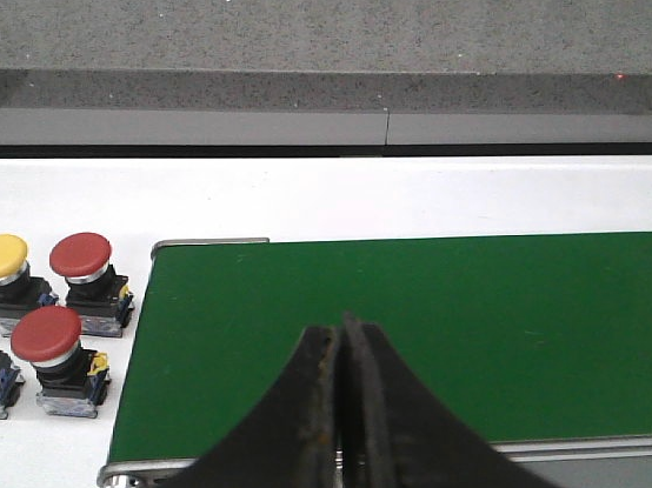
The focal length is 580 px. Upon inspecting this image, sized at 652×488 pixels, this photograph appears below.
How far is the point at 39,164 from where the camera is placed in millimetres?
564

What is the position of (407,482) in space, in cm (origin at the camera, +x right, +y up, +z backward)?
(0.9, -2.5, -6.1)

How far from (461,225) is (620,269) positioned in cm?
15.3

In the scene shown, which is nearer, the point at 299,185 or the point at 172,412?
the point at 172,412

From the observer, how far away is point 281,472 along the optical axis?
0.205 feet

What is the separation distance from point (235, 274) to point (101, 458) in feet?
0.45

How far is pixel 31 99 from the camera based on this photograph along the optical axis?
20.80 inches

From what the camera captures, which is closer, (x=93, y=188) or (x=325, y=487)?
(x=325, y=487)

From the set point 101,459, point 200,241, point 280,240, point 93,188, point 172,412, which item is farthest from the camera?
point 93,188

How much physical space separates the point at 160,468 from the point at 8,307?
0.18m

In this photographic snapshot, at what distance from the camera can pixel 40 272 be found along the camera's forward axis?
46.6 cm

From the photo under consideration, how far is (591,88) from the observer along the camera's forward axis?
534 millimetres

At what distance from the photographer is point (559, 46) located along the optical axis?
54.6cm

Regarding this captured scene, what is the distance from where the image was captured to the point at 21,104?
53.3 centimetres

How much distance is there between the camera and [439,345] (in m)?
0.34

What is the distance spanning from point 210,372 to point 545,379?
0.617 ft

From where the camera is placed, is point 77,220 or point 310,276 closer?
point 310,276

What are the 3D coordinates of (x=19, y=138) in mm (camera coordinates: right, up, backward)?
(-295, 102, -565)

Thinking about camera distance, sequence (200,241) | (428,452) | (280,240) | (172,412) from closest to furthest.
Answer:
(428,452) < (172,412) < (200,241) < (280,240)

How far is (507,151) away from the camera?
586 millimetres

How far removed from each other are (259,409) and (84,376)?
1.037 ft

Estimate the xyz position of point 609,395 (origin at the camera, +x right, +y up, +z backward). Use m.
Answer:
(0.155, -0.083, -0.318)

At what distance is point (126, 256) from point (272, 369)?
0.21 m
